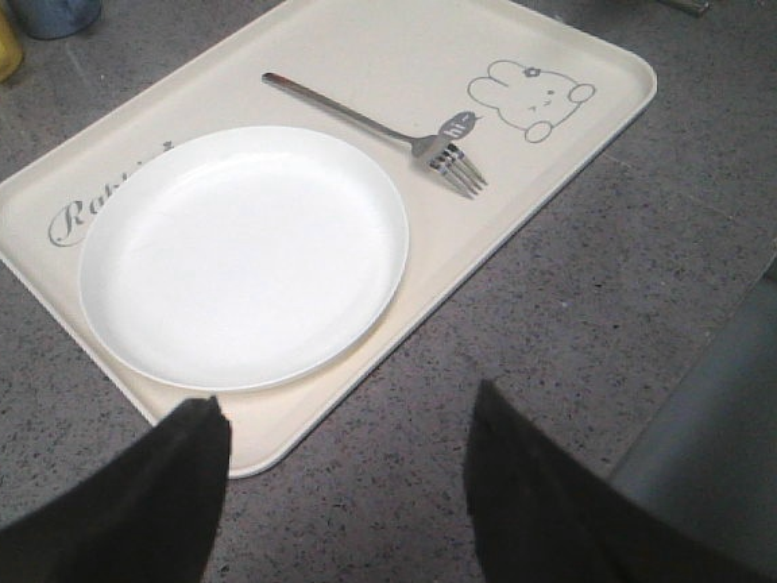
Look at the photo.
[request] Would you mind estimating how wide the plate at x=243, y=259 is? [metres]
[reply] Looks like 0.180 m.
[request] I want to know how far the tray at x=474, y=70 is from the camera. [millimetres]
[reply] About 460 mm from the camera.
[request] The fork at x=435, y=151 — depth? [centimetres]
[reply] Roughly 39.8 cm from the viewpoint.
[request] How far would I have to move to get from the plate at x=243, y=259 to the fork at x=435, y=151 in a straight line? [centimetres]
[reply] They're about 13.2 cm apart.
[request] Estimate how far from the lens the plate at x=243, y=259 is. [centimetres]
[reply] Looks like 37.9 cm.
